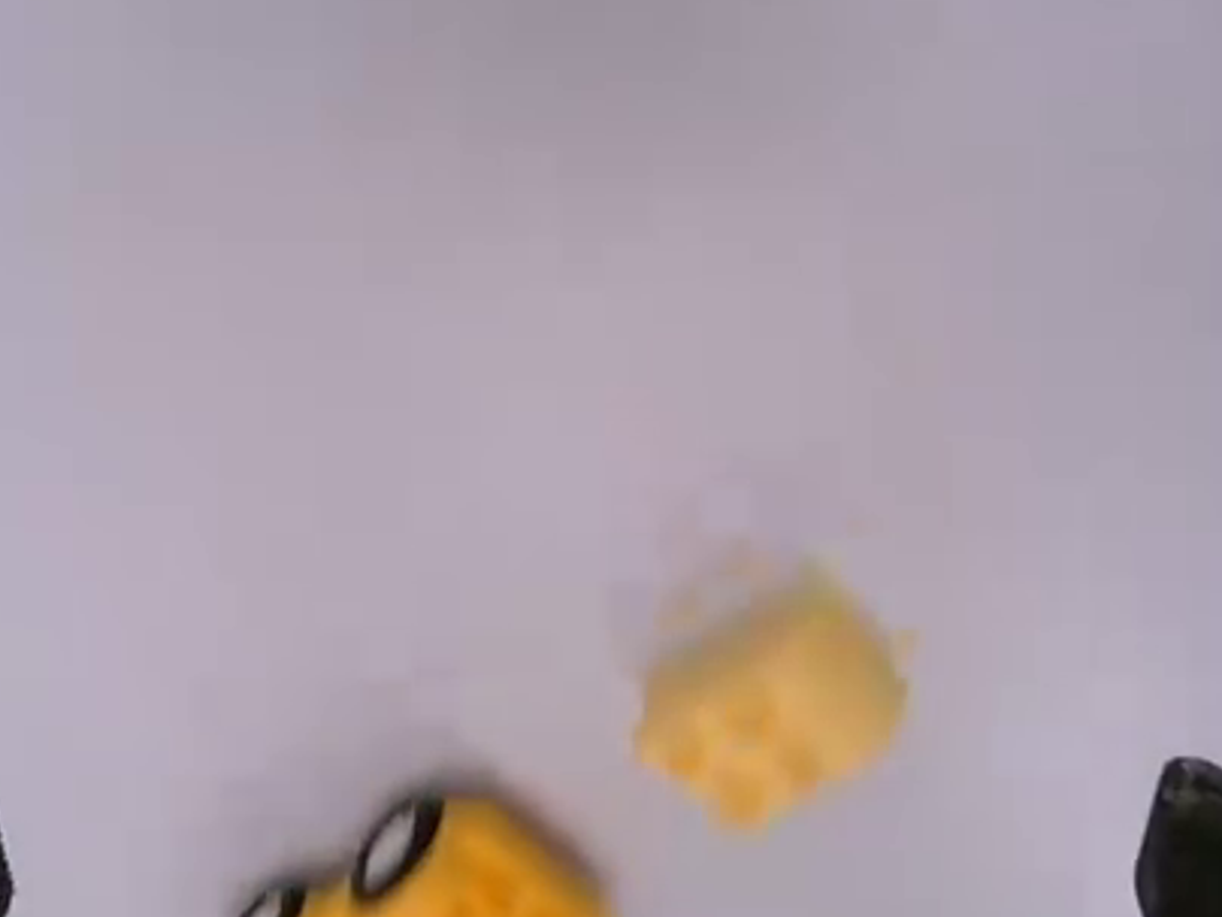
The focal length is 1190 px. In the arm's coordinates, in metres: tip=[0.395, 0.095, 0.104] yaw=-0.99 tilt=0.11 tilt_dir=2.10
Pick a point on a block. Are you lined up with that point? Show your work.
Block: at (775, 700)
Going straight down, the gripper lands at: (646, 268)
Gap right in the image ≈ 0.028 m
Gap up in the image ≈ -0.084 m
Image right, in the arm's axes = (cos(yaw), sin(yaw)) = (cos(-0.99), sin(-0.99)) = (0.549, -0.836)
Image up, in the arm's axes = (-sin(yaw), cos(yaw)) = (0.836, 0.549)
Move = gap right × image right + gap up × image up = 0.028 × (0.549, -0.836) + (-0.084) × (0.836, 0.549) = (-0.055, -0.070) m
Goal = tip + move = (0.395, 0.095) + (-0.055, -0.070) = (0.340, 0.025) m
Length of the move = √((-0.055)² + (-0.070)²) = 0.089 m
Lined up (within 0.02 m)? 0.089 ≥ 0.02, so no
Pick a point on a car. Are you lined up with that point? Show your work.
Car: at (470, 909)
Going straight down, the gripper lands at: (646, 268)
Gap right in the image ≈ -0.036 m
Gap up in the image ≈ -0.144 m
Image right, in the arm's axes = (cos(yaw), sin(yaw)) = (cos(-0.99), sin(-0.99)) = (0.549, -0.836)
Image up, in the arm's axes = (-sin(yaw), cos(yaw)) = (0.836, 0.549)
Move = gap right × image right + gap up × image up = -0.036 × (0.549, -0.836) + (-0.144) × (0.836, 0.549) = (-0.140, -0.049) m
Goal = tip + move = (0.395, 0.095) + (-0.140, -0.049) = (0.255, 0.046) m
Length of the move = √((-0.140)² + (-0.049)²) = 0.148 m
Lined up (within 0.02 m)? 0.148 ≥ 0.02, so no
